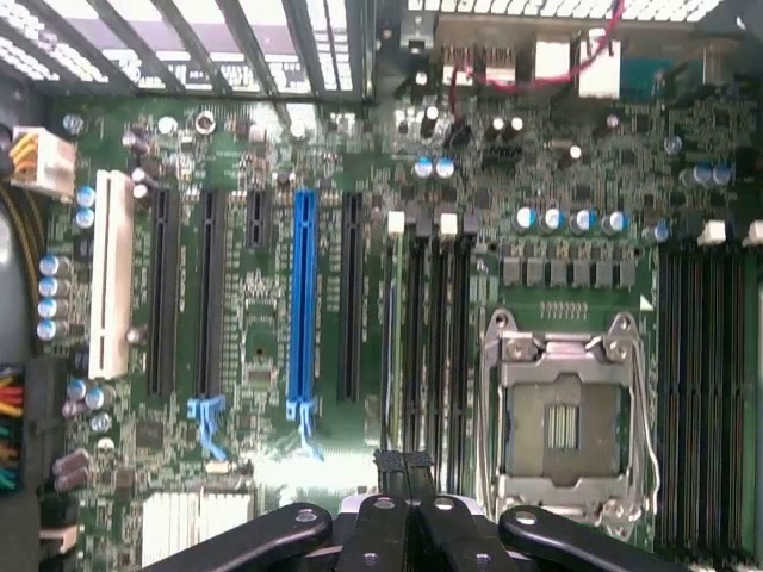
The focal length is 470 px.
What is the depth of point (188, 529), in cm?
19.8
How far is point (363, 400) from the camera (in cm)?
20.9
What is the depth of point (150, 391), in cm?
19.8
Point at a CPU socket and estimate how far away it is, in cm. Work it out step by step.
Position in the image: (570, 423)
Endpoints: (479, 420), (648, 427)
Apparent span = sqrt((648 - 479)**2 + (427 - 420)**2) = 169 px
Actual span ~ 7.7 cm
Depth = focal length * actual span / apparent span = 470 * 7.7 / 169 = 21.4 cm
